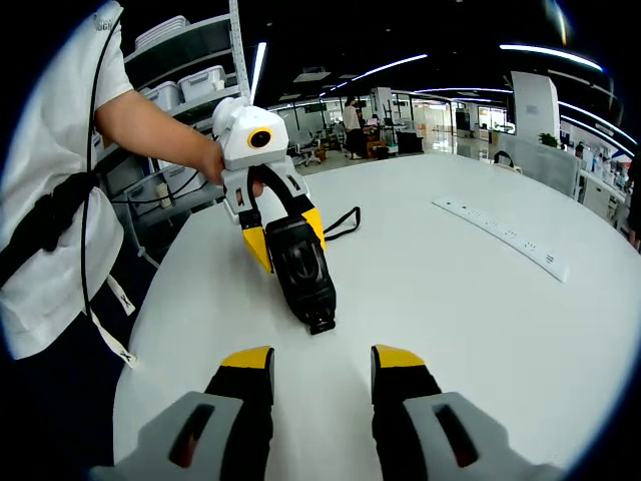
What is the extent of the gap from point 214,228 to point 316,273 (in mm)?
373

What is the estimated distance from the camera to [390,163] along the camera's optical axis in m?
0.696

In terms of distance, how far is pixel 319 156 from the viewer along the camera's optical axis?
4.524m

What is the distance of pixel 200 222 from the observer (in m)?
0.513

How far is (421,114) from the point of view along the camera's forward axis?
14.633ft

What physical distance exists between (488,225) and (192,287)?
0.481 m

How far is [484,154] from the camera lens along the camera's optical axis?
11.615 ft

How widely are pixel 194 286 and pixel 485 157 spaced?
212.44 inches

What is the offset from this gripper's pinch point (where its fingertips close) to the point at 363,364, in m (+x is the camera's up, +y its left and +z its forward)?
(-0.032, -0.027, 0.024)

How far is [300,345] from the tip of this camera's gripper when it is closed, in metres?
0.060

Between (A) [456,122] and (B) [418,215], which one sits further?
(A) [456,122]

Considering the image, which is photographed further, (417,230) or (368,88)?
(368,88)

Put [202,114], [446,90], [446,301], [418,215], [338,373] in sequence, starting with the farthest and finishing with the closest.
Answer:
[446,90]
[202,114]
[418,215]
[446,301]
[338,373]

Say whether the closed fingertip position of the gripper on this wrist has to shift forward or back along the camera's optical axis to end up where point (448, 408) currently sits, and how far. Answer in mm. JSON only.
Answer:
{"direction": "back", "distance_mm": 79}

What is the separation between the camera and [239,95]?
2.761 feet

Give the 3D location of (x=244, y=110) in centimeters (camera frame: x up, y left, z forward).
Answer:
(14.4, 8.4, 17.7)

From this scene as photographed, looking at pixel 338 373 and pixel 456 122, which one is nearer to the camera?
pixel 338 373

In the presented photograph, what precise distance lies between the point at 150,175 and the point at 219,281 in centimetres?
138.0

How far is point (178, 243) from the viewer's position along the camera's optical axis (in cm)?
42.9

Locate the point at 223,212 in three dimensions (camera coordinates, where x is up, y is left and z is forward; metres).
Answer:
(0.096, 0.281, 0.538)

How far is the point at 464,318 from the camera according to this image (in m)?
0.161

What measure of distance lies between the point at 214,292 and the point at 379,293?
20.9 centimetres

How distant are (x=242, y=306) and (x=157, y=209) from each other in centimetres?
137.3

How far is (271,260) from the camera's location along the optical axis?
0.657ft

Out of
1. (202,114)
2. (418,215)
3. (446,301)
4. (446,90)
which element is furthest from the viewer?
(446,90)

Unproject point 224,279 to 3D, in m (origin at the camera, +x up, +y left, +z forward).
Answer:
(-0.045, 0.142, 0.275)

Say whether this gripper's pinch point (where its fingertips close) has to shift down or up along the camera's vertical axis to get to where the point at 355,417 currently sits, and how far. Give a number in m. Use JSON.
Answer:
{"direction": "down", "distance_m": 0.057}
